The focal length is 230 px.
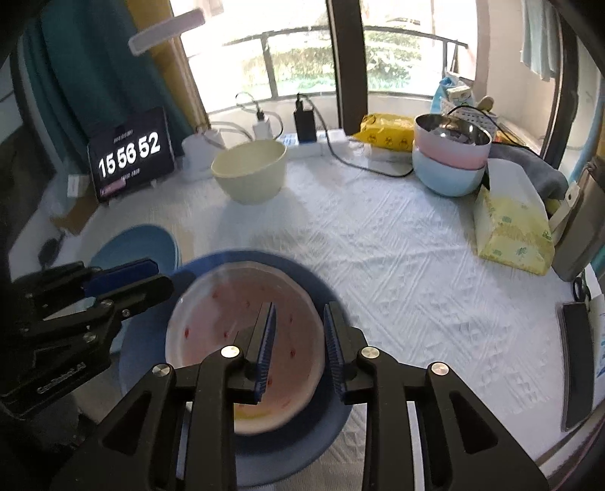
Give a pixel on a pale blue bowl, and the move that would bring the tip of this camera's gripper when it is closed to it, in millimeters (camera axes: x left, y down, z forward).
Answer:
(449, 180), offset (-198, -125, 125)

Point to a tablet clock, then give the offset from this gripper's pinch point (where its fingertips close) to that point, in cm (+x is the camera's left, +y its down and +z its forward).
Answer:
[131, 155], offset (40.0, -25.3, 28.4)

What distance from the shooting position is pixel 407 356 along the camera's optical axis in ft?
0.570

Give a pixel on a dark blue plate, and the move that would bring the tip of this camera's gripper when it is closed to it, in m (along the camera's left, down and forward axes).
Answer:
(148, 359), offset (0.117, 0.050, 0.006)

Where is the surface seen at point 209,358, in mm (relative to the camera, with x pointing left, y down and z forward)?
(32, 40, 72)

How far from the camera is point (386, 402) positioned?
0.052 metres

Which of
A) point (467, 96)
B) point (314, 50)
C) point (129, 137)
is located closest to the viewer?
point (467, 96)

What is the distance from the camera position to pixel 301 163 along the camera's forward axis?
41.4cm

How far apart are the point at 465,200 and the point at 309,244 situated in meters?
0.253

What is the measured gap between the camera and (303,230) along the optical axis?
296mm

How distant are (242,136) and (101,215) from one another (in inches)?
16.00

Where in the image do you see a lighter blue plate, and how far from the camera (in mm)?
(140, 246), 290 mm

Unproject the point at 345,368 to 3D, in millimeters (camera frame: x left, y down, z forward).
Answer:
(-16, 42, 72)

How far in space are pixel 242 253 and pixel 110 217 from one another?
464mm

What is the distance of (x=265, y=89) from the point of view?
5.322 feet

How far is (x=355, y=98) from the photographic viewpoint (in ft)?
1.520

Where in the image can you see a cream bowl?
(250, 170)

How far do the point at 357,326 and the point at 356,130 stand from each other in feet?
1.641

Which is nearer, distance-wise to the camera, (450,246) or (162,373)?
(162,373)

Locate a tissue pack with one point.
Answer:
[511, 234]

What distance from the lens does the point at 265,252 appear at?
0.168 m

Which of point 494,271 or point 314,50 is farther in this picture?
point 314,50

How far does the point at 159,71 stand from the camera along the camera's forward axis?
31.6 cm
